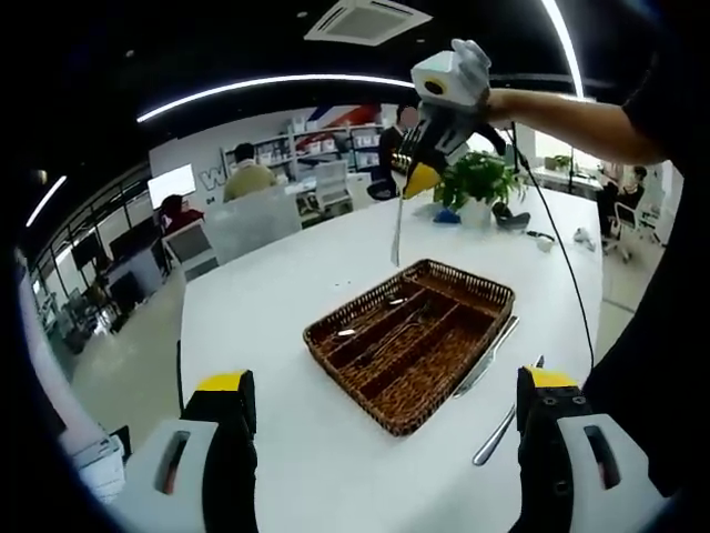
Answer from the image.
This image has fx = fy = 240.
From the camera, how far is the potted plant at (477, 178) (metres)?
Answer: It's about 0.700m away.
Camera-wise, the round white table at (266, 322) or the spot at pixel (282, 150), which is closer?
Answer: I'd say the round white table at (266, 322).
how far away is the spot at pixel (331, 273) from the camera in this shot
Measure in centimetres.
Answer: Its depth is about 67.9cm.
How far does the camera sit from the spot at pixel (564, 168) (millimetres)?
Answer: Around 2667mm.
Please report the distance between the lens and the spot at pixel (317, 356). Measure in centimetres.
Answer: Close to 36.3cm.
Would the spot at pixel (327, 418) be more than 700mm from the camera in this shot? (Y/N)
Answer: N.
